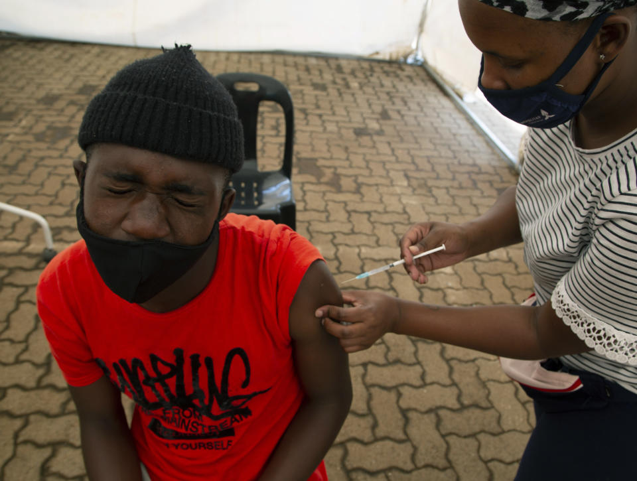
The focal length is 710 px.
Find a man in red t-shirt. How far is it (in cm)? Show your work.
Position in the image: (186, 298)
Endpoints: (130, 66), (236, 477)
Apparent span = sqrt((236 - 130)^2 + (477 - 66)^2) = 424 px
Actual span: about 48.4 cm
Distance from the camera = focal length * actual span / apparent span = 710 * 48.4 / 424 = 81.0 cm
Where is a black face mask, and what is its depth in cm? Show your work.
Position in the image: (139, 260)
Endpoints: (89, 253), (191, 267)
Apparent span = sqrt((191 - 89)^2 + (267 - 253)^2) = 103 px
Actual span: about 10.7 cm
Distance from the camera = focal length * actual span / apparent span = 710 * 10.7 / 103 = 73.8 cm
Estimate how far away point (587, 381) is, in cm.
84.2
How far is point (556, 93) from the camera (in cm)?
73.4
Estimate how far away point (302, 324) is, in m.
0.809
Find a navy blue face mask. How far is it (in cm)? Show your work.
Position in the image: (547, 92)
Endpoints: (508, 117), (612, 14)
Apparent span = sqrt((612 - 508)^2 + (117 - 14)^2) = 146 px
Actual span: about 15.6 cm
Distance from the camera = focal length * actual span / apparent span = 710 * 15.6 / 146 = 75.9 cm
